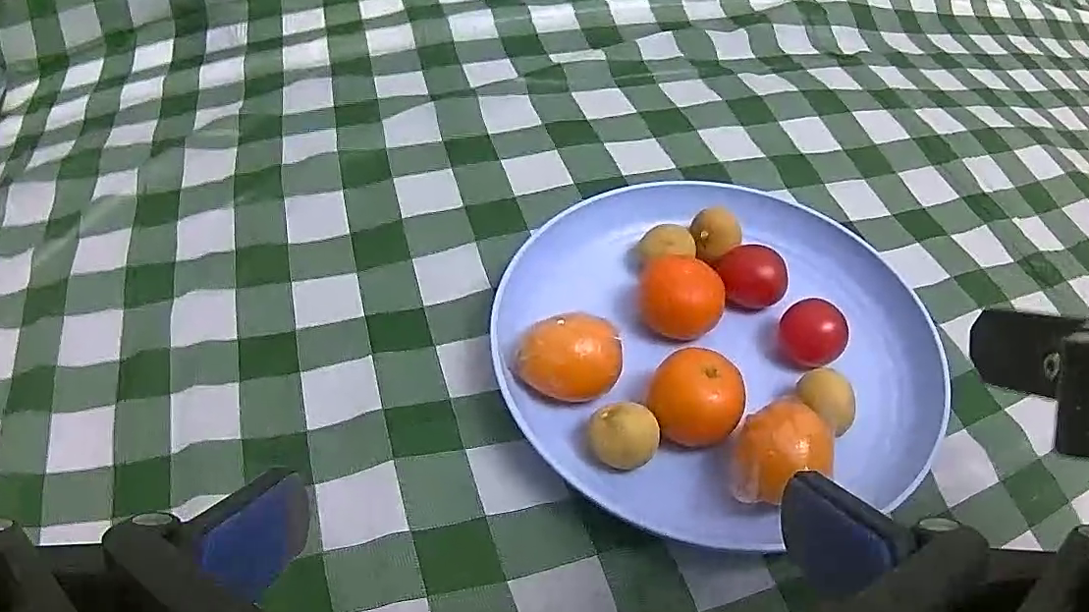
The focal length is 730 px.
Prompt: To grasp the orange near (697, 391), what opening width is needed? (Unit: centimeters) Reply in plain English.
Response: Width-wise, the orange near (697, 391) comes in at 3.7 centimetres.

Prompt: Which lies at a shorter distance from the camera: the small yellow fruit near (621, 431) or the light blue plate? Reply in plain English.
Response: In the comparison between the small yellow fruit near (621, 431) and the light blue plate, the closer to the camera is the small yellow fruit.

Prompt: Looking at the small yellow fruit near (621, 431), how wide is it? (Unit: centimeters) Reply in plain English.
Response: The real-world width of the small yellow fruit near (621, 431) is close to 2.6 centimetres.

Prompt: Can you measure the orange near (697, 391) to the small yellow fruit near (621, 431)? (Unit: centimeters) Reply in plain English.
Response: The direct distance between the orange near (697, 391) and the small yellow fruit near (621, 431) works out to 3.2 centimetres.

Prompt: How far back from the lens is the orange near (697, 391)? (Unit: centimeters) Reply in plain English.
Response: The camera depth at the orange near (697, 391) is 26.6 centimetres.

